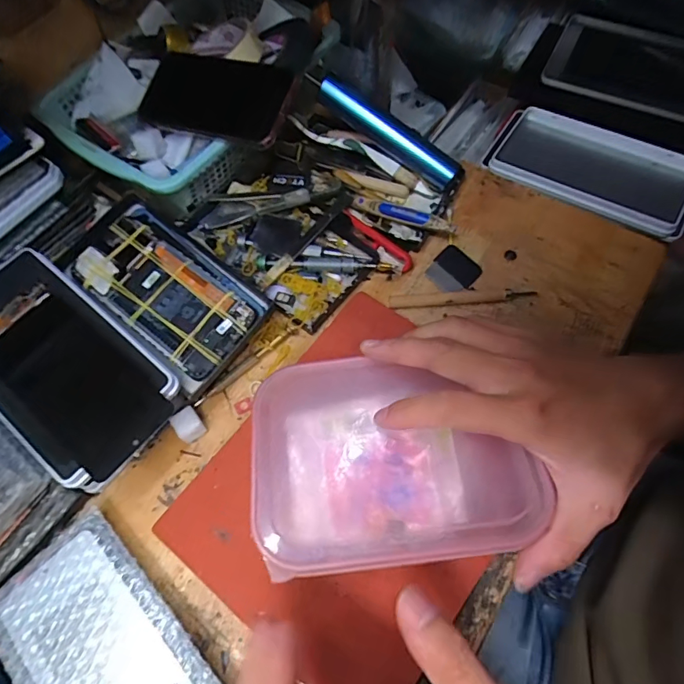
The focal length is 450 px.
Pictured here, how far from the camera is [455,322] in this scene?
0.287 metres

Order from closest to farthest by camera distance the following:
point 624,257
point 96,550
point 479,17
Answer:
point 96,550 → point 624,257 → point 479,17

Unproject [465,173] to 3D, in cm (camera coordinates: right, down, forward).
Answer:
(11.8, -16.2, 43.4)

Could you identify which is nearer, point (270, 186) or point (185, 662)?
point (185, 662)

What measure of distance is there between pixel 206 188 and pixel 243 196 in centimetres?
3.4

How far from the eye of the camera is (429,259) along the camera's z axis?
1.343 ft

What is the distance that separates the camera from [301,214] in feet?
1.406

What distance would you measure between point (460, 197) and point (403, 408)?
257mm

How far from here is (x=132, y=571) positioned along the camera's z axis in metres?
0.302

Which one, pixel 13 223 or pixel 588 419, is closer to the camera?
pixel 588 419

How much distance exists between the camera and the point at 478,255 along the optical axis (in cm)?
40.9

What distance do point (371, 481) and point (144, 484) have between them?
0.583ft

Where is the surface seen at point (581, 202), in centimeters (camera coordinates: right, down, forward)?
(21.7, -12.7, 41.1)

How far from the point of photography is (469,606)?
0.299 meters

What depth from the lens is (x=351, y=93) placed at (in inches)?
15.81

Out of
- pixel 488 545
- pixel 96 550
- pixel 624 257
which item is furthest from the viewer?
pixel 624 257

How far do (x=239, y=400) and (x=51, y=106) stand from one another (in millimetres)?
330

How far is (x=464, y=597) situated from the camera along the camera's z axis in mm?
301

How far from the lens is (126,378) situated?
326mm

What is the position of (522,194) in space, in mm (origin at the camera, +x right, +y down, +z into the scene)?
(170, -139, 428)

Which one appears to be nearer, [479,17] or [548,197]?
[548,197]

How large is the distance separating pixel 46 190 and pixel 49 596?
30.8 centimetres

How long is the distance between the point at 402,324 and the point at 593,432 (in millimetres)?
174
